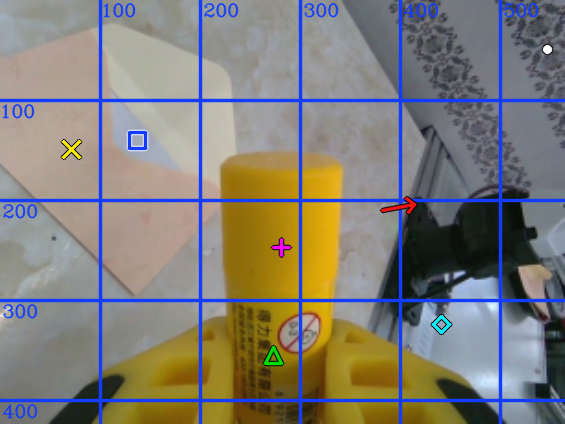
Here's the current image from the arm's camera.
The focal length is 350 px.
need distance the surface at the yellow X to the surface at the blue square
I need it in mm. ~46 mm
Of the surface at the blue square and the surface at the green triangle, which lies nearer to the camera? I'd say the surface at the green triangle.
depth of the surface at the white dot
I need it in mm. The camera is 529 mm from the surface at the white dot.
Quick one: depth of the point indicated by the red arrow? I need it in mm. About 531 mm.
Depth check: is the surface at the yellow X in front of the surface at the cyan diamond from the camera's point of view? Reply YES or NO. YES
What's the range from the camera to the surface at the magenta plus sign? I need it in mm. I'd say 58 mm.
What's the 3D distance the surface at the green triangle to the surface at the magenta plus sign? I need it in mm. Around 27 mm.
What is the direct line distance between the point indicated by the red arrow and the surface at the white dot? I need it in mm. Around 314 mm, point to point.
